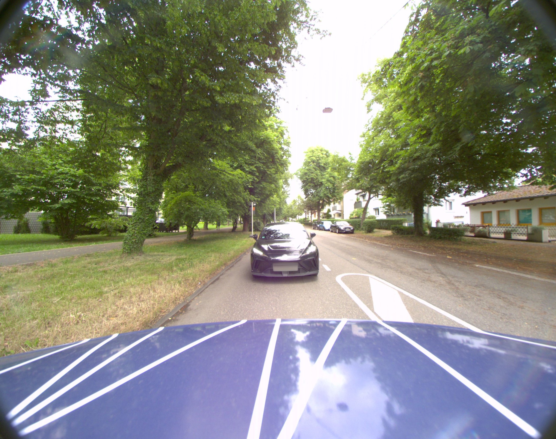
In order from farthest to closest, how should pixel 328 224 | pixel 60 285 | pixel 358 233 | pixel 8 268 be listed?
pixel 328 224
pixel 358 233
pixel 8 268
pixel 60 285

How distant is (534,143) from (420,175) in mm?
4025

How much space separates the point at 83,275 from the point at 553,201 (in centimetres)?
2348

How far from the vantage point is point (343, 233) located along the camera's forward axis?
21704mm

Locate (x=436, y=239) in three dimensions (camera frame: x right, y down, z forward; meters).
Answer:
(9.74, 1.13, 12.08)

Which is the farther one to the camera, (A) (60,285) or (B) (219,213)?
(B) (219,213)

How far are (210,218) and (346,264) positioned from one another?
701 cm

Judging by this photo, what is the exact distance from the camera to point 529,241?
11150mm

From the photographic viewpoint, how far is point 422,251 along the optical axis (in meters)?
9.57

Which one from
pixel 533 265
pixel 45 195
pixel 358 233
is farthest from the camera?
pixel 358 233

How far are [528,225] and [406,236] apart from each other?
7804mm

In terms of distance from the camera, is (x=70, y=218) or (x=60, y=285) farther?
(x=70, y=218)

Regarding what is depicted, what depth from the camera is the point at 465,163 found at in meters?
10.7

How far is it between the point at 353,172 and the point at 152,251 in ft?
46.0

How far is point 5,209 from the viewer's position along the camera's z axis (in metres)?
10.3

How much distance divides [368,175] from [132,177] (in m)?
15.5

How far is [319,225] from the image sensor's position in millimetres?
29737

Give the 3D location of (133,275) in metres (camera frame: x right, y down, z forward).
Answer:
(-3.82, 1.41, 5.14)

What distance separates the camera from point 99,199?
12734 mm

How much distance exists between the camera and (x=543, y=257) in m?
7.75

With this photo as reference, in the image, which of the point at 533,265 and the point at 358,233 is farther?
the point at 358,233

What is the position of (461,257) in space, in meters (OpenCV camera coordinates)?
(7.49, 1.49, 8.01)

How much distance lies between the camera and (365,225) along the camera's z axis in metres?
21.3
